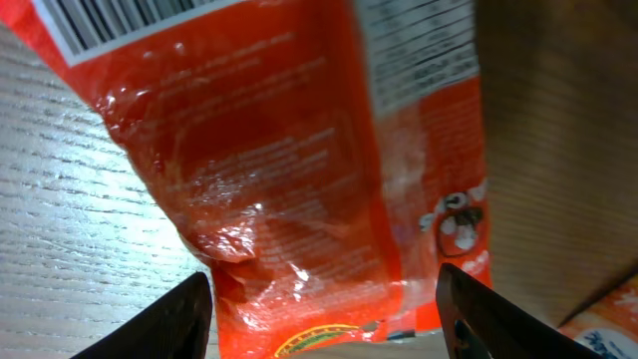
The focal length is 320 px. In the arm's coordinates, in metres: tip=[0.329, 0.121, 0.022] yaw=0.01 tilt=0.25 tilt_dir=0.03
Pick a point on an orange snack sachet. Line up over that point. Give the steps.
Orange snack sachet: pixel (289, 108)
Spot straight below the gripper: (314, 293)
Error right in the image: about -0.004 m
Error up in the image: about 0.055 m
Image right, in the arm's axes = (cos(yaw), sin(yaw)) = (cos(0.01), sin(0.01)) = (1.000, 0.010)
Image up, in the arm's axes = (-sin(yaw), cos(yaw)) = (-0.010, 1.000)
Move = error right * image right + error up * image up = -0.004 * (1.000, 0.010) + 0.055 * (-0.010, 1.000) = (-0.005, 0.055) m
New position = tip + move = (0.329, 0.121) + (-0.005, 0.055) = (0.324, 0.176) m
Length of the move = sqrt((-0.005)^2 + 0.055^2) = 0.055 m
Lined up before the move (within 0.02 m)? 0.055 >= 0.02, so no
